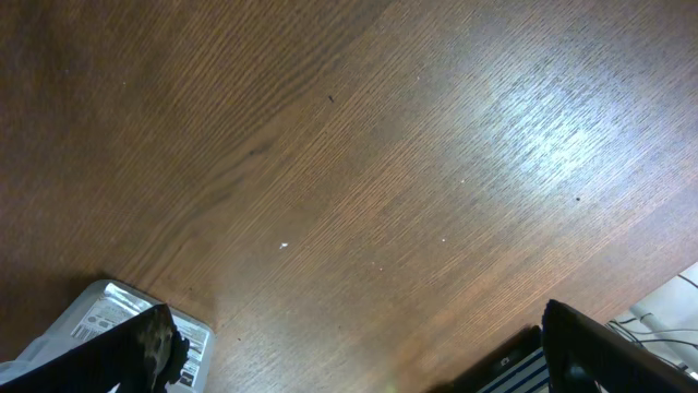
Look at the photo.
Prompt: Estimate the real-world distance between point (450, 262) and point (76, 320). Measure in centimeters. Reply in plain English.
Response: Measured in 3D, the distance from point (450, 262) to point (76, 320) is 29.3 centimetres.

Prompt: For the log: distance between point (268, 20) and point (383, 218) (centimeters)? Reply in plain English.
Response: In the real scene, point (268, 20) and point (383, 218) are separated by 16.6 centimetres, point to point.

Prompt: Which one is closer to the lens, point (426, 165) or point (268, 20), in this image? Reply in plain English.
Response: Of point (426, 165) and point (268, 20), the one in front from the camera's view is point (268, 20).

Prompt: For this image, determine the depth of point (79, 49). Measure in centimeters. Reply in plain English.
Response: The z-distance from the camera to point (79, 49) is 21.8 centimetres.

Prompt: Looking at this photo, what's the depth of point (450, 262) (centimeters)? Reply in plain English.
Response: The distance between the lens and point (450, 262) is 31.5 centimetres.

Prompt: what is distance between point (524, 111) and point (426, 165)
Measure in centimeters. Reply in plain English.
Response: The real-world distance between point (524, 111) and point (426, 165) is approximately 8.1 centimetres.

